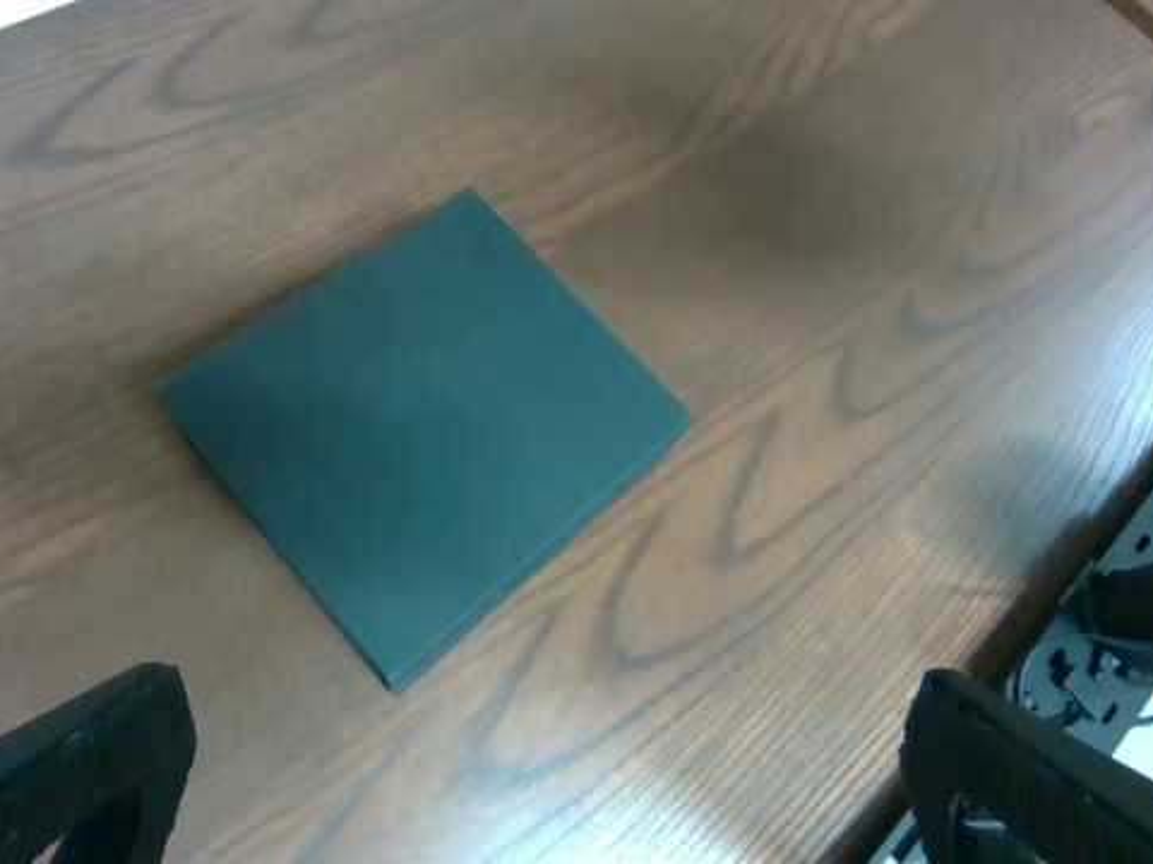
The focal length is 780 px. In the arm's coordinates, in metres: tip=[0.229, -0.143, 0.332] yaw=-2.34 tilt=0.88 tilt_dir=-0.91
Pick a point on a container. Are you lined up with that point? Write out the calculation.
Container: at (421, 421)
Spot straight below the gripper: (420, 755)
Gap right in the picture: about -0.013 m
Gap up in the picture: about 0.152 m
Picture right, in the arm's axes = (cos(yaw), sin(yaw)) = (cos(-2.34), sin(-2.34)) = (-0.696, -0.718)
Picture up, in the arm's axes = (-sin(yaw), cos(yaw)) = (0.718, -0.696)
Move = gap right * picture right + gap up * picture up = -0.013 * (-0.696, -0.718) + 0.152 * (0.718, -0.696) = (0.118, -0.096) m
Target = tip + move = (0.229, -0.143) + (0.118, -0.096) = (0.347, -0.239) m
Distance to move = sqrt(0.118^2 + (-0.096)^2) = 0.152 m
Lined up (within 0.02 m)? 0.152 >= 0.02, so no
